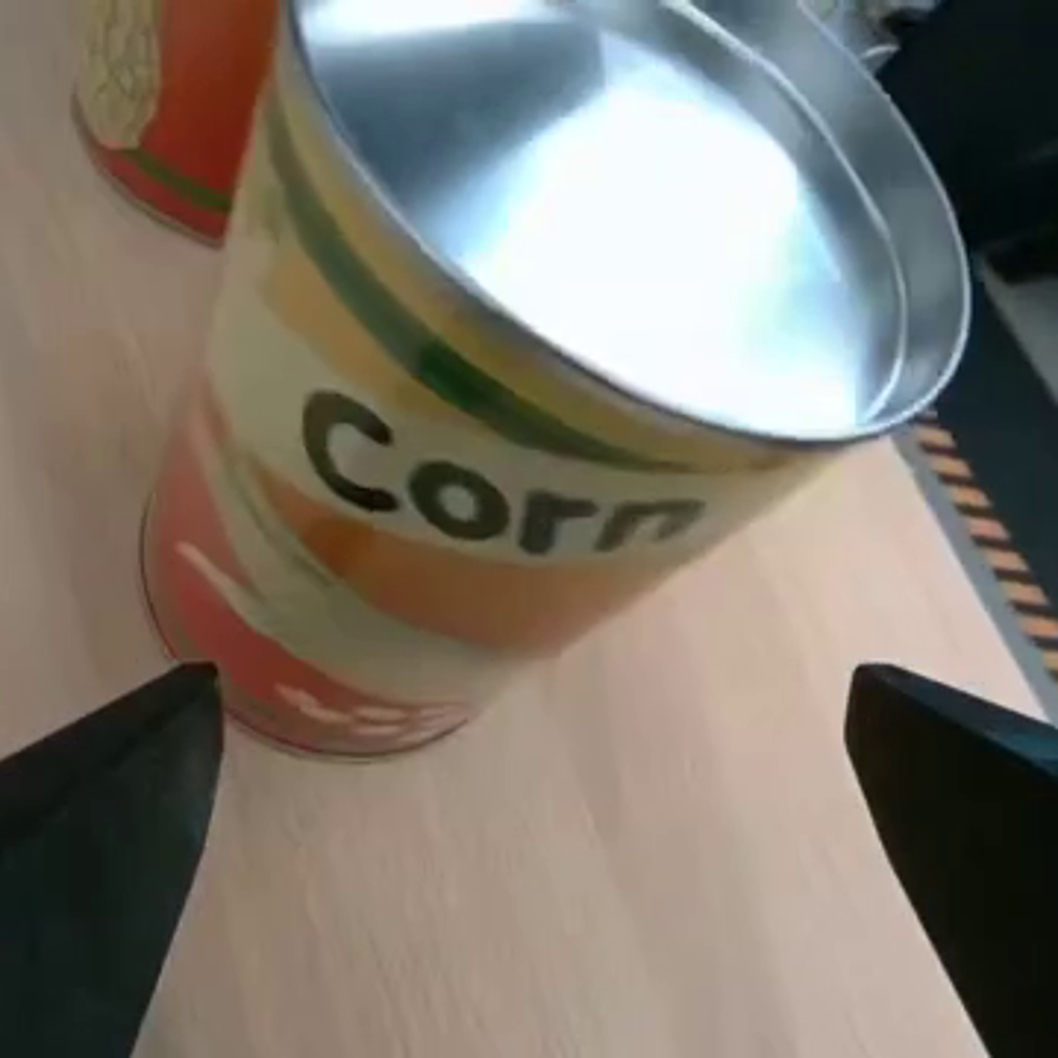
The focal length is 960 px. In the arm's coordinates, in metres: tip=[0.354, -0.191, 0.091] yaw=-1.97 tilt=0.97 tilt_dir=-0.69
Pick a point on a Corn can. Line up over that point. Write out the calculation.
Corn can: at (542, 383)
Where the gripper would land: (402, 811)
Offset right in the picture ≈ -0.018 m, after correcting for the viewing angle (in raw pixels, the point is right of the landing spot)
Offset up in the picture ≈ 0.013 m
Picture right, in the arm's axes = (cos(yaw), sin(yaw)) = (cos(-1.97), sin(-1.97)) = (-0.389, -0.921)
Picture up, in the arm's axes = (-sin(yaw), cos(yaw)) = (0.921, -0.389)
Move = offset right · picture right + offset up · picture up = -0.018 · (-0.389, -0.921) + 0.013 · (0.921, -0.389) = (0.019, 0.012) m
Target = tip + move = (0.354, -0.191) + (0.019, 0.012) = (0.373, -0.179) m
Distance to move = √(0.019² + 0.012²) = 0.022 m
Lined up before moving (within 0.02 m)? 0.022 ≥ 0.02, so no
